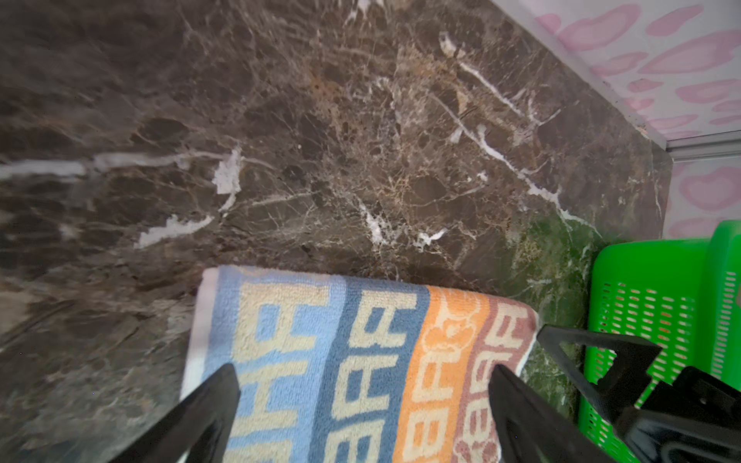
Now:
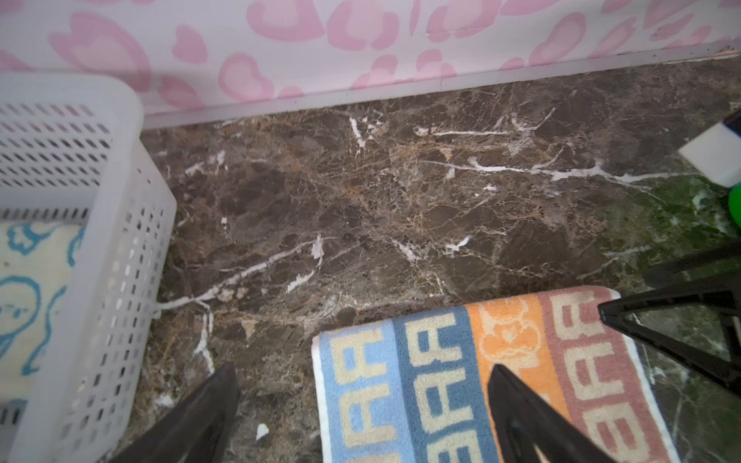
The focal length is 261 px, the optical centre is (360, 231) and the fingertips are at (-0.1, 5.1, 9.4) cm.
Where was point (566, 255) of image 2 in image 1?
[506, 275]
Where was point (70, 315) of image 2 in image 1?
out of view
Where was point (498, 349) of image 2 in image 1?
[436, 342]
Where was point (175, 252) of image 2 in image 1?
out of view
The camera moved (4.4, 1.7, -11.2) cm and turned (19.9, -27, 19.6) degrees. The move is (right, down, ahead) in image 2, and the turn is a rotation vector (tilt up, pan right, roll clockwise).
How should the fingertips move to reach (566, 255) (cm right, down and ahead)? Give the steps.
In image 1: (506, 275)
Lens distortion: small
Without the rotation = (506, 275) rotated by (-19.9, 27, -19.6) degrees = (830, 312)
Shift in x = 830 − 566 = 264 px
Pixels from centre = 830 − 360 = 470 px
Depth = (focal length × move right − pixels from centre × move ahead) ÷ shift = (261 × 4.4 − 470 × (-11.2)) ÷ 264 = (1148.4 − (-5264)) ÷ 264 = 6412.4 ÷ 264 = 24.3 cm
Right of the camera ≈ 19.3 cm
Down from the camera ≈ 2.1 cm
From the fingertips = (right, down, depth) − fingertips = (19.3, 2.1, 24.3) − (-0.1, 5.1, 9.4) = (19.4, -3.0, 14.9) cm
Would the fingertips close on that exact spot? no
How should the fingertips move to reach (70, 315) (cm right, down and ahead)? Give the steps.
In image 1: out of view, so can't triangulate
Depth ≈ 12.8 cm
Right of the camera ≈ -14.3 cm
Down from the camera ≈ 3.9 cm
From the fingertips = (right, down, depth) − fingertips = (-14.3, 3.9, 12.8) − (-0.1, 5.1, 9.4) = (-14.2, -1.2, 3.4) cm
Would the fingertips close on that exact spot? no
